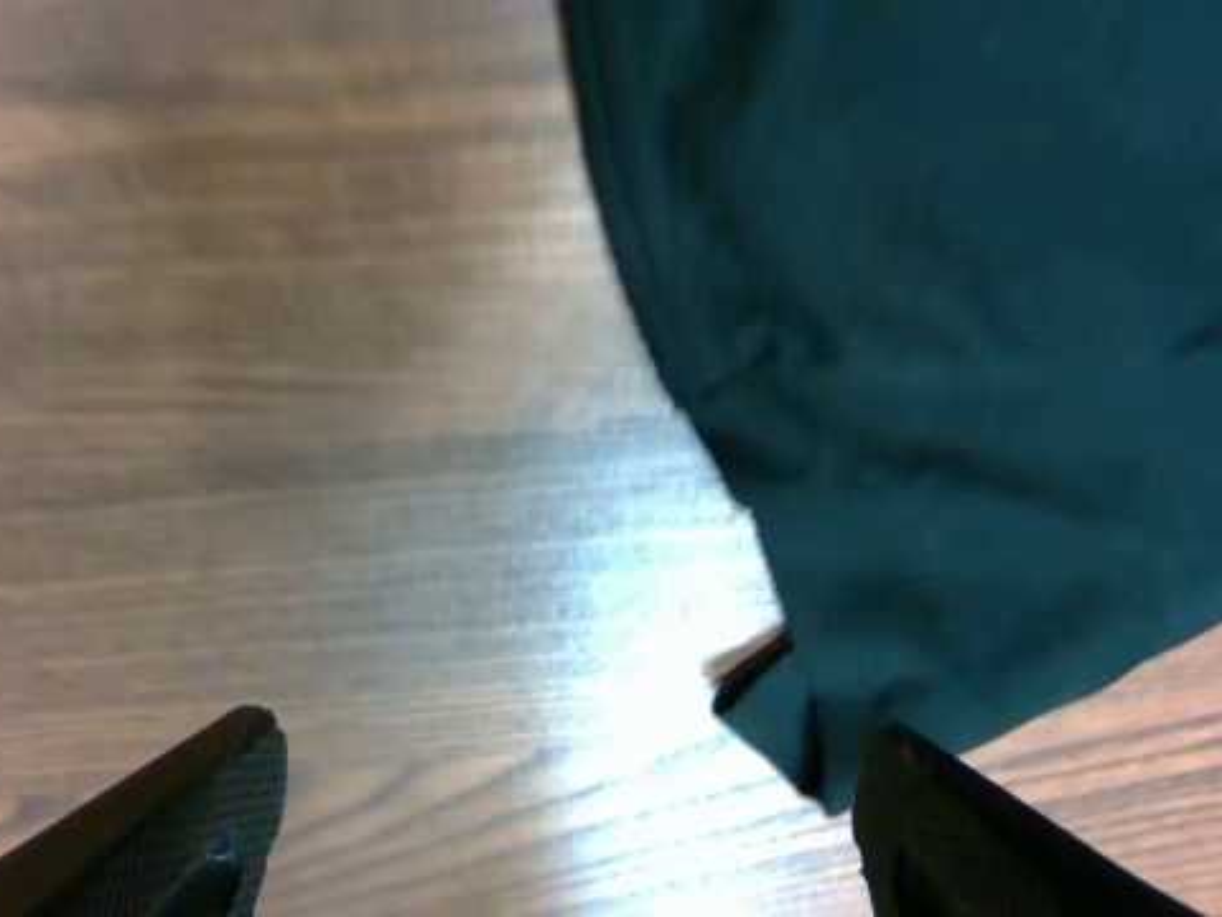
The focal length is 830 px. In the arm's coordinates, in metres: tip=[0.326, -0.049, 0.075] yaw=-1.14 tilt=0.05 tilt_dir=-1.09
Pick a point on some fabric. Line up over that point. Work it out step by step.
Fabric: at (999, 225)
Spot straight below the gripper: (551, 442)
Error right in the picture ≈ 0.084 m
Error up in the picture ≈ 0.045 m
Picture right, in the arm's axes = (cos(yaw), sin(yaw)) = (cos(-1.14), sin(-1.14)) = (0.418, -0.909)
Picture up, in the arm's axes = (-sin(yaw), cos(yaw)) = (0.909, 0.418)
Move = error right * picture right + error up * picture up = 0.084 * (0.418, -0.909) + 0.045 * (0.909, 0.418) = (0.076, -0.058) m
New position = tip + move = (0.326, -0.049) + (0.076, -0.058) = (0.402, -0.107) m
Distance to move = sqrt(0.076^2 + (-0.058)^2) = 0.096 m
Lined up to begin with (within 0.02 m)? 0.096 >= 0.02, so no
